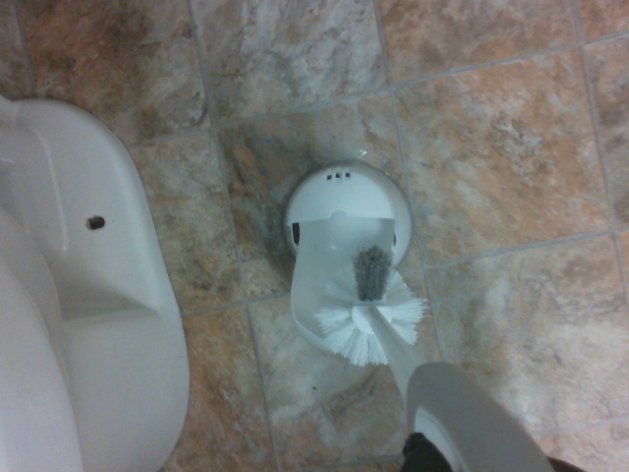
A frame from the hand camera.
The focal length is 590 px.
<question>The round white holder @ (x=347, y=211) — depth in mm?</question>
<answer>442 mm</answer>
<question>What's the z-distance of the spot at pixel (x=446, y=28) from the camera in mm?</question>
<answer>609 mm</answer>
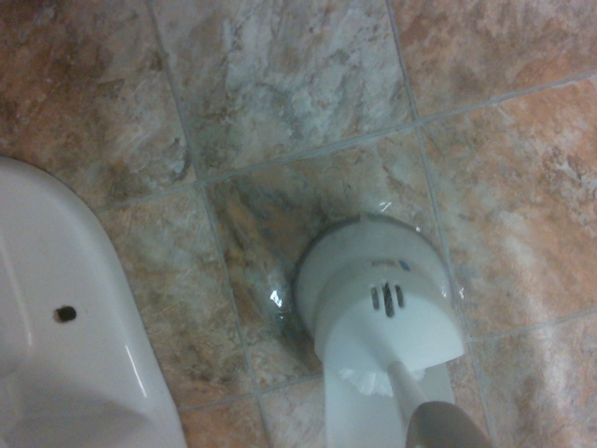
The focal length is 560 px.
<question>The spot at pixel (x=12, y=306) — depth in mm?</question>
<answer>489 mm</answer>
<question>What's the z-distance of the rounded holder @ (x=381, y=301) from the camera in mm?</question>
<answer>314 mm</answer>
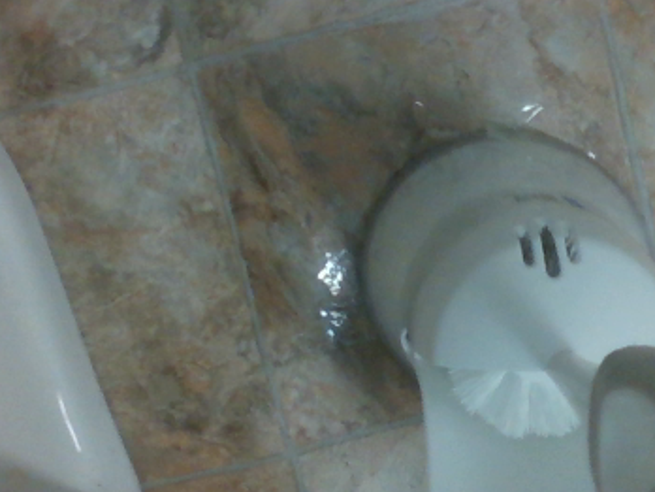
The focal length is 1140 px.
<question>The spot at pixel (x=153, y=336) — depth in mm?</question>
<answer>548 mm</answer>
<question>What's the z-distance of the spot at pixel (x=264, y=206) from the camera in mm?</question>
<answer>536 mm</answer>
